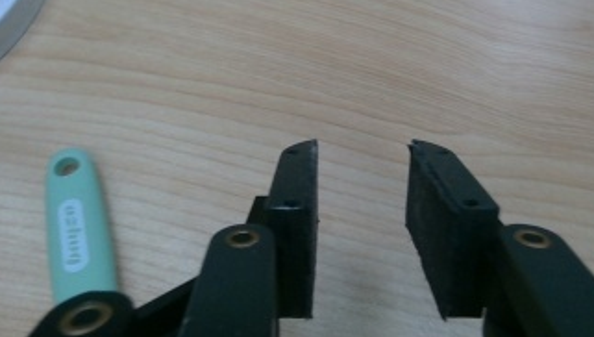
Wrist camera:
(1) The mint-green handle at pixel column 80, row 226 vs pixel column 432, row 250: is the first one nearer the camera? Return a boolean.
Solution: false
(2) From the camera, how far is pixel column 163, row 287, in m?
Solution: 0.131 meters
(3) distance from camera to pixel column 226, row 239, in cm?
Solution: 7.1 centimeters
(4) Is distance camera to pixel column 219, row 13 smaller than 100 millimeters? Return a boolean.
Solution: false
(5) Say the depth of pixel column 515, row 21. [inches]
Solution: 7.8 inches
